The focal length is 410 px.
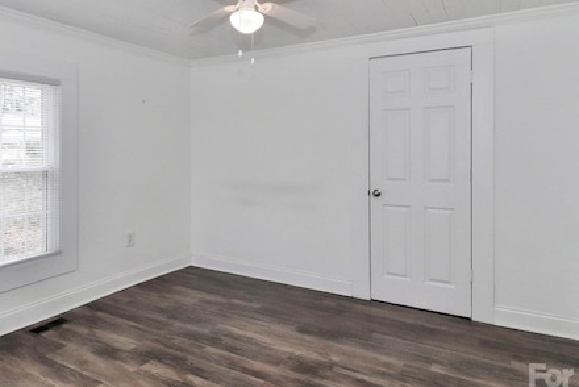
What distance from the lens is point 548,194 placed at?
3.15 metres

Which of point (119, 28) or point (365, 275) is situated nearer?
point (119, 28)

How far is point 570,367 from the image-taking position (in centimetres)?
276

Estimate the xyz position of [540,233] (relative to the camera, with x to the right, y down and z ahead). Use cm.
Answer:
(178, 27, 321)

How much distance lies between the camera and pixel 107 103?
11.4 ft

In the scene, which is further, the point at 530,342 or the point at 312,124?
the point at 312,124

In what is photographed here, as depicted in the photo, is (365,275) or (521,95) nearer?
(521,95)

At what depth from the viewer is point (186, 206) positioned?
4554 mm

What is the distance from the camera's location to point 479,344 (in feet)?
9.92

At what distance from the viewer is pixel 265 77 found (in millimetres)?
4061

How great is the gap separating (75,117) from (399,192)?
110 inches

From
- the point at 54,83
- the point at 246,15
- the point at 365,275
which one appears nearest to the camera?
the point at 246,15

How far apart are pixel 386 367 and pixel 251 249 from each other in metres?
1.99

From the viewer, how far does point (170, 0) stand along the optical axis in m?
2.53

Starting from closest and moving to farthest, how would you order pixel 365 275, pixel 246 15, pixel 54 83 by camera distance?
pixel 246 15 → pixel 54 83 → pixel 365 275

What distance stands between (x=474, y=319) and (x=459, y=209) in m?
0.84

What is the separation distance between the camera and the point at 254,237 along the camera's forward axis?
429 centimetres

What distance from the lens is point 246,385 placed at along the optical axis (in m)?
2.39

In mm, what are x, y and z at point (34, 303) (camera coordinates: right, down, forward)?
(-1966, 846, 3018)

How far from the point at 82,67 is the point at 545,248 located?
12.6 ft

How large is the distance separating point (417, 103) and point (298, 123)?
1.09 meters

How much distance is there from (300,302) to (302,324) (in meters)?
0.46

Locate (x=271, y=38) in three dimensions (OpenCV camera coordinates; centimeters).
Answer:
(-17, -140, 358)
